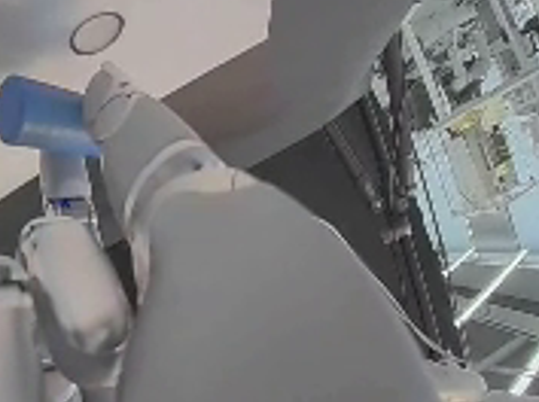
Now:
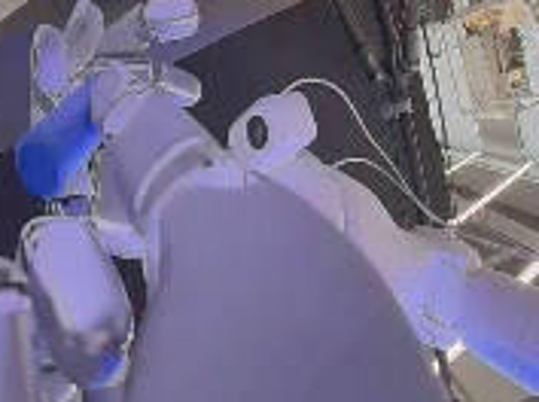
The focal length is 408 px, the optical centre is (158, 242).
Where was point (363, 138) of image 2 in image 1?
hidden
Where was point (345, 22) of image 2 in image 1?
[341, 156]
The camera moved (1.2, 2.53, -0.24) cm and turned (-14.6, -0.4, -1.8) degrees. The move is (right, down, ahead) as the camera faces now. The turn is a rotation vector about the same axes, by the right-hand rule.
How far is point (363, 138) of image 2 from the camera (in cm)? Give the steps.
In image 1: hidden, so can't triangulate
Depth ≈ 61.5 cm
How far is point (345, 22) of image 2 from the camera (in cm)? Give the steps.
In image 1: (341, 156)
Lens distortion: too large to triangulate
Depth ≈ 59.3 cm
